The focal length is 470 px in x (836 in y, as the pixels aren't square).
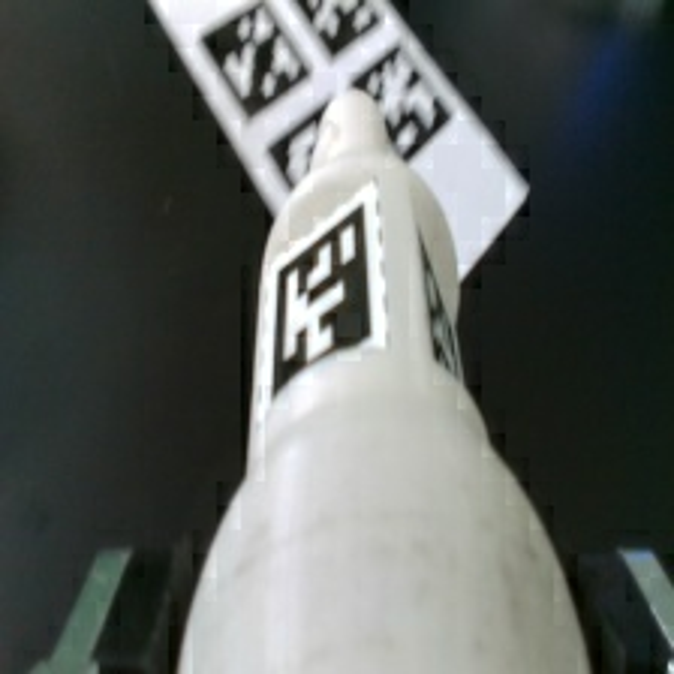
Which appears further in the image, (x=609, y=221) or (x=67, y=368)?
(x=609, y=221)

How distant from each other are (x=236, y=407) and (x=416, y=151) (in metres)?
0.140

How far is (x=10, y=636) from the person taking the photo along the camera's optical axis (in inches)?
6.22

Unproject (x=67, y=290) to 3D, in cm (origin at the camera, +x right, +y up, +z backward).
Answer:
(-11.7, 1.0, -20.4)

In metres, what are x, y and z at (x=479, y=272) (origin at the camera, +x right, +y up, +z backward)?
(0.074, 0.018, -0.255)

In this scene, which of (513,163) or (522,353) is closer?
(522,353)

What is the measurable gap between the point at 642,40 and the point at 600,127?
3.71 inches

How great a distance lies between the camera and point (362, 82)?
288 mm

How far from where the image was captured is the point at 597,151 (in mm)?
311

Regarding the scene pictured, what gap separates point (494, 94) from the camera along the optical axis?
31.0 centimetres

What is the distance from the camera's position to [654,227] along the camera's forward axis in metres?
0.298

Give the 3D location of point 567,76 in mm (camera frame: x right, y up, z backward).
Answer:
(157, 100, -334)

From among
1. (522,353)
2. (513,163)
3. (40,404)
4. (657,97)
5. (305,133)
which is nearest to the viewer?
(40,404)

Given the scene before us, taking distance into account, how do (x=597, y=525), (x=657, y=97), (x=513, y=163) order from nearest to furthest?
(x=597, y=525) → (x=513, y=163) → (x=657, y=97)

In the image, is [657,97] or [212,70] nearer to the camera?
[212,70]

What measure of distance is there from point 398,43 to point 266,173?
11.3cm

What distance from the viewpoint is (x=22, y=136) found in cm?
22.6

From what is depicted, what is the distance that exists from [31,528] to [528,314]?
0.230 meters

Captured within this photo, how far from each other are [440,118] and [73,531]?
0.227 metres

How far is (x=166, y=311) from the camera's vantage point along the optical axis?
210 millimetres

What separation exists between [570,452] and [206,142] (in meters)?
0.201

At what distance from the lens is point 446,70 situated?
30.8 cm

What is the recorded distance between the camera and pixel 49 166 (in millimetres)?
224
